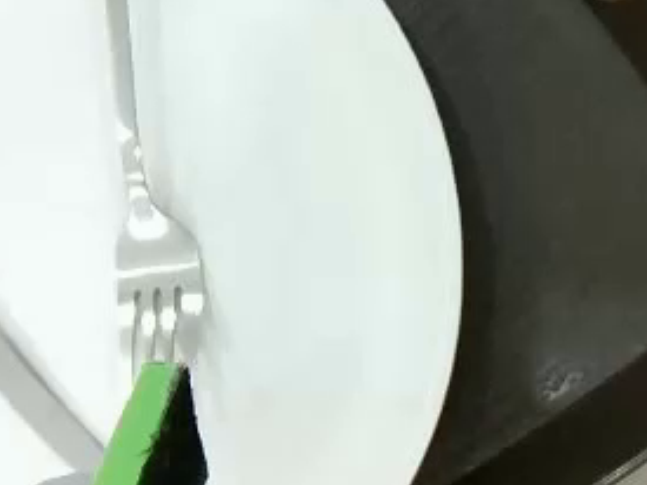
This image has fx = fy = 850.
Operator: The metal fork near x=123, y=83 — depth, in centimeters? Round it. Say it as you would aloud.
Robot: twenty-four centimetres
Operator: The spot at pixel x=262, y=246 — depth, in centimeters? Round it. Say it as you would aloud.
Robot: twenty-four centimetres
Operator: The spot at pixel x=5, y=165 — depth, in centimeters? Round it. Say it as you would aloud.
Robot: twenty-six centimetres
